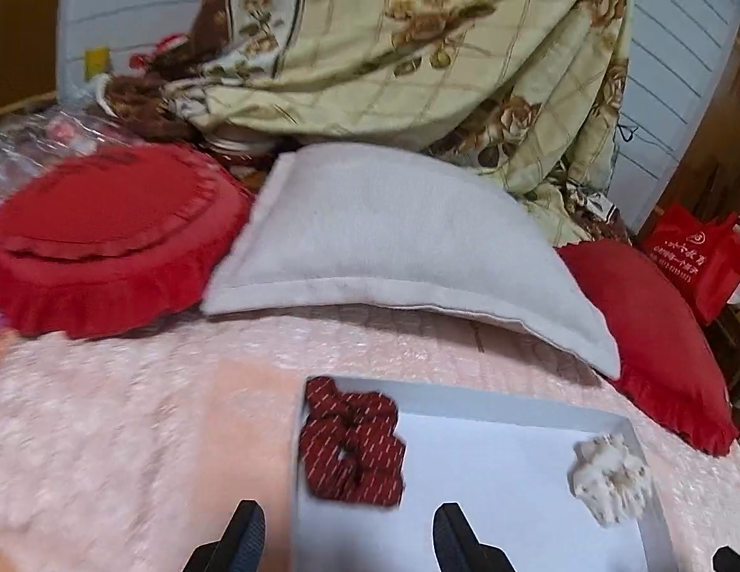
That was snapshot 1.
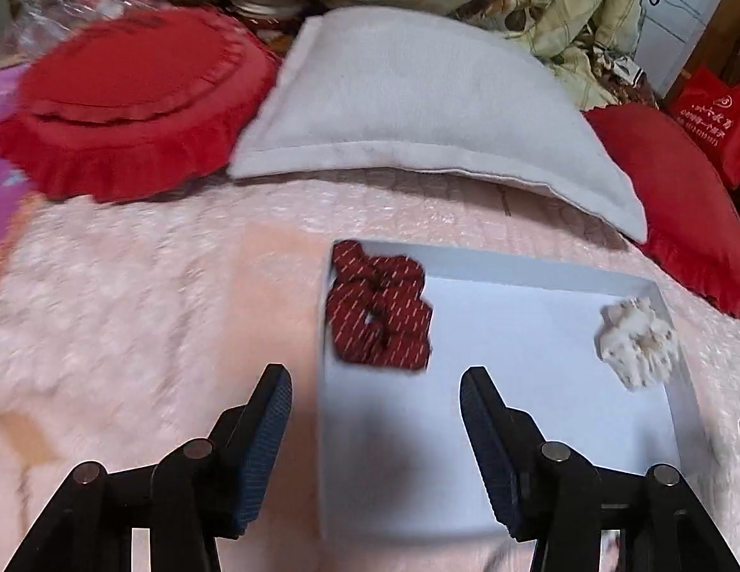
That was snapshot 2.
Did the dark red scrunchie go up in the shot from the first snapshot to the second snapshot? yes
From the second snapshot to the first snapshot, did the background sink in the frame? yes
